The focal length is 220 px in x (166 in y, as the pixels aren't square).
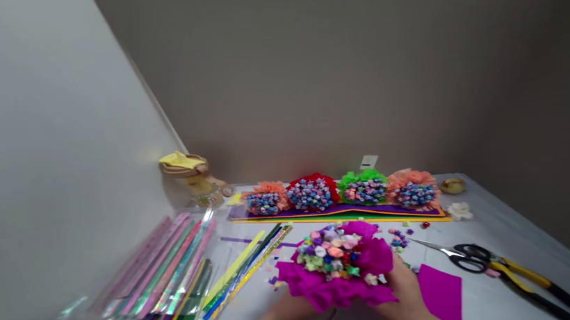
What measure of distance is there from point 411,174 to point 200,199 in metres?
0.51

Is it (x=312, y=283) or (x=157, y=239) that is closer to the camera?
(x=312, y=283)

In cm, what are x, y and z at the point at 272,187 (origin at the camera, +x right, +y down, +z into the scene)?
(-2.9, 8.6, 50.9)

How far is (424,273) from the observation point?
12.16 inches

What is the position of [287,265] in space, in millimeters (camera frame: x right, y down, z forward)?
(2, 158, 223)

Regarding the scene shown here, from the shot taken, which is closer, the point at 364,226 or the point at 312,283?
the point at 312,283

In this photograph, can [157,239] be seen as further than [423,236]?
Yes

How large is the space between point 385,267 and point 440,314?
0.688ft

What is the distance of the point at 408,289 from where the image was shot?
198 millimetres

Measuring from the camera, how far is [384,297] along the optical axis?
162 mm

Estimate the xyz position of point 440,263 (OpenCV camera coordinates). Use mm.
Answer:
(274, 241, 321)

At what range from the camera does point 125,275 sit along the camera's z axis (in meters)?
0.38

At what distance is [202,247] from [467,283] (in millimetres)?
484

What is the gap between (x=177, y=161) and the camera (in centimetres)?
51.3

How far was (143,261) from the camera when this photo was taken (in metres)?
0.42

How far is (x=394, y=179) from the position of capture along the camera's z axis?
48.6 centimetres

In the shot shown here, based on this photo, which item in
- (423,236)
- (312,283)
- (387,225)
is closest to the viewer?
(312,283)

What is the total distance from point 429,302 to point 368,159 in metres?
0.44

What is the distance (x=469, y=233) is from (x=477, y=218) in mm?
67

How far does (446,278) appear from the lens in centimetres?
29.6

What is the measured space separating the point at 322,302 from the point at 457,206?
1.460ft

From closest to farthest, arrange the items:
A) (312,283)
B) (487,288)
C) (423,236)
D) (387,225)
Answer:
(312,283) → (487,288) → (423,236) → (387,225)

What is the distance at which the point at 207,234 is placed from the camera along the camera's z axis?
0.47m
